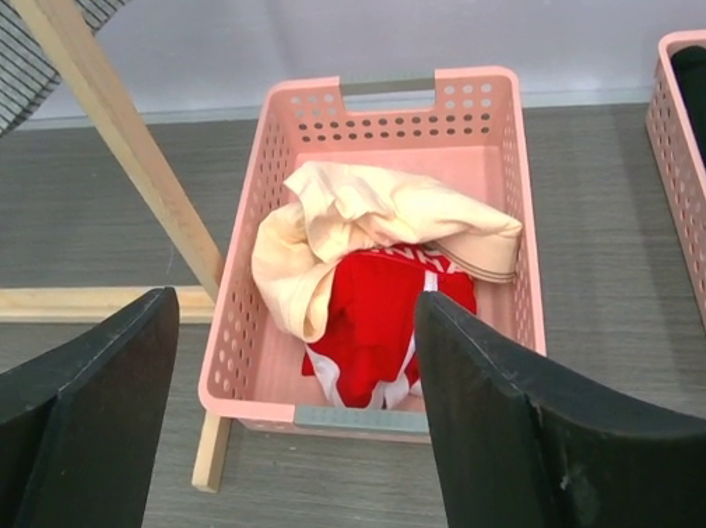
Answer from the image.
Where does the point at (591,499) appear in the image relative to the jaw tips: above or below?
below

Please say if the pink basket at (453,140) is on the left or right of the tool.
right

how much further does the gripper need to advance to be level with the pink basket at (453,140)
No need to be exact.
330 mm

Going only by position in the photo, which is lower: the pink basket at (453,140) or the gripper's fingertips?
the gripper's fingertips

